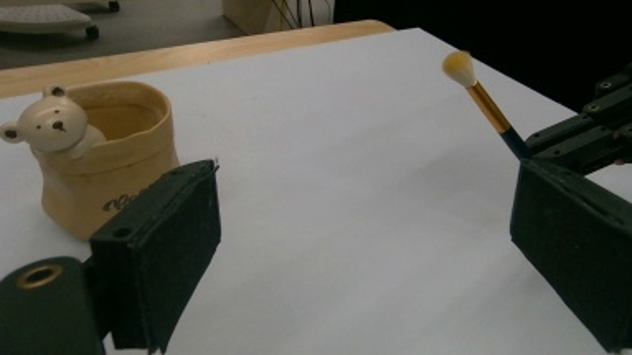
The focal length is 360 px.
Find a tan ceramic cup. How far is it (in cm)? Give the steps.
Position in the image: (93, 184)
Opposite edges: (43, 191), (164, 94)
Apparent span = sqrt((164 - 43)^2 + (191 - 94)^2) = 155 px
Actual span ≈ 9.2 cm
Distance = focal length * actual span / apparent span = 360 * 9.2 / 155 = 21.4 cm
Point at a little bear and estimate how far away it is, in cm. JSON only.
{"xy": [51, 126], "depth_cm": 17.0}
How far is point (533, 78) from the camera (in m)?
1.050
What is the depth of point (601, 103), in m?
0.205
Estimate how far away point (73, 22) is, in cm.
147.1
